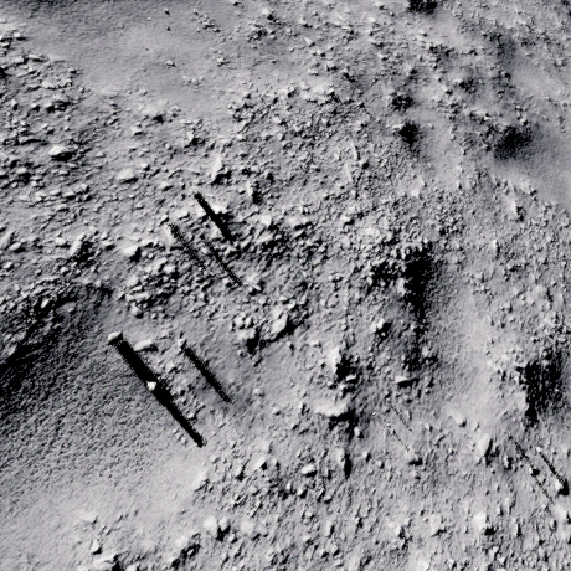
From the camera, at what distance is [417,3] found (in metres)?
4.42

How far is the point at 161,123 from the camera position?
7.62 feet

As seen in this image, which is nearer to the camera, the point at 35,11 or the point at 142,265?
the point at 142,265

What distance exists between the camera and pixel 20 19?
2.18 meters

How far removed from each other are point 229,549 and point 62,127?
2.19 m

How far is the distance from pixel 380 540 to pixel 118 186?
2133mm

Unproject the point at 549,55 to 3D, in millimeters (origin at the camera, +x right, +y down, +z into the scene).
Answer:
(3431, -3037, 5372)

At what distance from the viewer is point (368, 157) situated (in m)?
2.95

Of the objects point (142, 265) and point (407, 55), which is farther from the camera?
point (407, 55)

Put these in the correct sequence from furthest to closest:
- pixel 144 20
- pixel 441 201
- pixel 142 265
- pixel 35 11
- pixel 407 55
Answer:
pixel 407 55 → pixel 441 201 → pixel 144 20 → pixel 35 11 → pixel 142 265

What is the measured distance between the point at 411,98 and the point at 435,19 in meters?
1.69

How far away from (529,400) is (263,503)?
1816mm

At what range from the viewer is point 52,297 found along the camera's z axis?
1708mm

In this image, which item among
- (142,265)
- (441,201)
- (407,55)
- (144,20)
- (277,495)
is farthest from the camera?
(407,55)

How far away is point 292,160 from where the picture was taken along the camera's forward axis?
104 inches

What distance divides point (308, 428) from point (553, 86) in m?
5.30

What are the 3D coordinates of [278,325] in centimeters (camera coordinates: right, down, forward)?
(-5, 21, 210)

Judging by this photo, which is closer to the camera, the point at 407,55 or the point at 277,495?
the point at 277,495

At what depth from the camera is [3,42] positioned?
81.5 inches

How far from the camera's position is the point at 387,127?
10.5 feet

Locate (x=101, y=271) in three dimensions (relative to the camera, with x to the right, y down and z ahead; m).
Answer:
(-0.89, -0.07, 1.84)

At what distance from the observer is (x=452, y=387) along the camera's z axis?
2.39 metres

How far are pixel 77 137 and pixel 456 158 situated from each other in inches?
114
